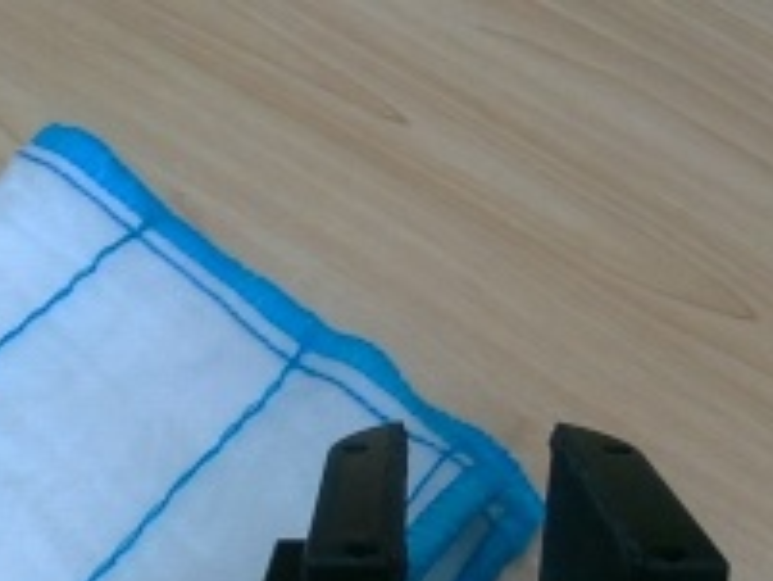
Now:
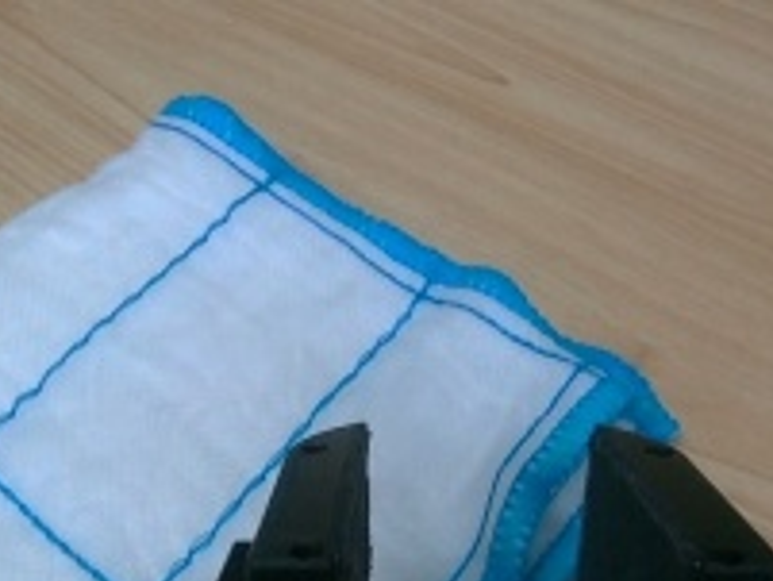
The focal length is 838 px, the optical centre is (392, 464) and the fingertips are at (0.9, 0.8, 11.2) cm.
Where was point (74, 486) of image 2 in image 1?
out of view
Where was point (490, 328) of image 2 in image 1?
[358, 406]
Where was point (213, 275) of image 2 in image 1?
[74, 332]
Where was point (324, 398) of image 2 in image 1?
[183, 475]
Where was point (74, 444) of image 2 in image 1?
out of view
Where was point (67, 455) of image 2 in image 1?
out of view
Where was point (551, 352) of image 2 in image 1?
[419, 435]
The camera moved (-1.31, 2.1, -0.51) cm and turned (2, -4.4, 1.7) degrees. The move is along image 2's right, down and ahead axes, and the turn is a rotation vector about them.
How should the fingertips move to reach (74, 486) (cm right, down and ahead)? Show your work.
Match in image 1: out of view, so can't triangulate
Estimated depth ≈ 15.2 cm
Right of the camera = (x − centre x) × depth / focal length = (74 − 392) × 15.2 / 838 = -5.8 cm
Down from the camera = (y − centre y) × depth / focal length = (486 − 464) × 15.2 / 838 = 0.4 cm
Offset = (right, down, depth) − fingertips = (-5.8, 0.4, 15.2) − (0.9, 0.8, 11.2) = (-6.7, -0.4, 4.0) cm
Would closing now pinch that exact spot? no
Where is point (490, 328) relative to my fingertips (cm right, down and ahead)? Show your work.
Match in image 1: (358, 406)
Lens distortion: small
With the camera's turn undone = (358, 406) rotated by (-2, 4.4, -1.7) degrees = (421, 435)
Disparity in y = 435 − 328 = 107 px
Pixels from centre = 435 − 464 = -29 px
Depth = (focal length × move down − pixels from centre × move ahead) / disparity = (838 × 2.1 − (-29) × (-0.51)) / 107 = (1759.8 − 14.79) / 107 = 1745.01 / 107 = 16.3 cm
Right of the camera = (x − centre x) × depth / focal length = (490 − 392) × 16.3 / 838 = 1.9 cm
Down from the camera = (y − centre y) × depth / focal length = (328 − 464) × 16.3 / 838 = -2.6 cm
Offset = (right, down, depth) − fingertips = (1.9, -2.6, 16.3) − (0.9, 0.8, 11.2) = (1.0, -3.4, 5.1) cm
Would closing now pinch that exact spot? no
